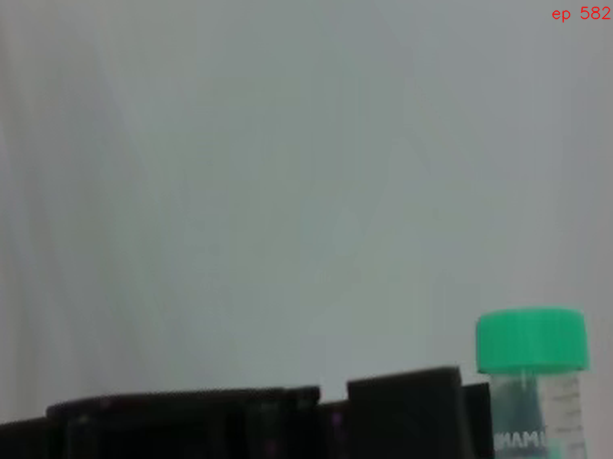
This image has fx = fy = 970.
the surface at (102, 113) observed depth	101.3 cm
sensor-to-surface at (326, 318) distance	74.9 cm
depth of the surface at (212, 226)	86.5 cm
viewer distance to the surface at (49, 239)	111.9 cm
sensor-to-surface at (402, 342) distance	68.6 cm
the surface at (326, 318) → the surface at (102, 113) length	39.5 cm
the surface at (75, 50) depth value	105.7 cm
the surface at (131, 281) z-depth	97.7 cm
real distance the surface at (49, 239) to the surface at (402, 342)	56.8 cm
